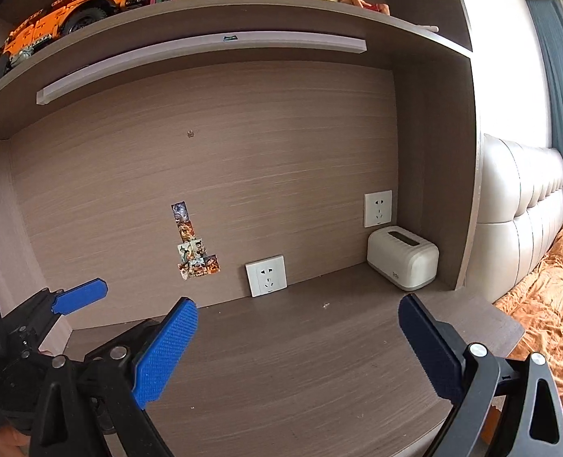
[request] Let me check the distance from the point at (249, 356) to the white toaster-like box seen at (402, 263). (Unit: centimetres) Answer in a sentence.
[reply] The direct distance between the point at (249, 356) and the white toaster-like box seen at (402, 263) works out to 36.0 centimetres.
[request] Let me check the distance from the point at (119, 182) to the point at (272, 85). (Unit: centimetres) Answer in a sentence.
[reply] The direct distance between the point at (119, 182) and the point at (272, 85) works out to 34.7 centimetres.
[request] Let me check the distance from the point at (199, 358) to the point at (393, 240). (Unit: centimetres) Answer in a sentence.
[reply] The direct distance between the point at (199, 358) and the point at (393, 240) works out to 47.5 centimetres.
